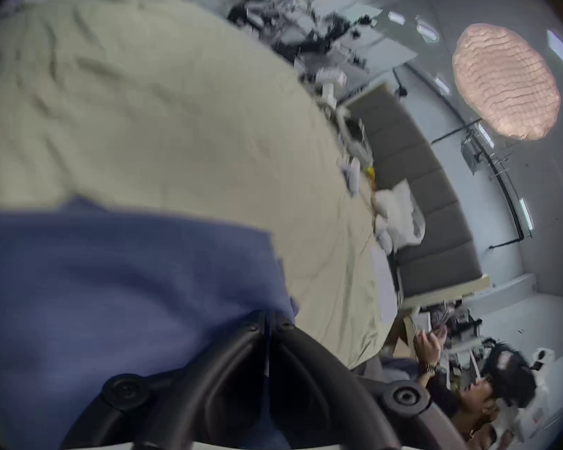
How far into the scene is the surface at (300, 185), counting from the camera? Reply in plain English. 32.0 cm or so.
How far into the scene is the surface at (192, 71), counting from the camera? Reply in plain English. 22.4 cm or so.
How far into the scene is the surface at (355, 213), counting from the camera? Reply in plain English. 49.0 cm or so.
How far into the scene is the surface at (198, 136), counting from the camera? Reply in plain English. 19.2 cm or so.
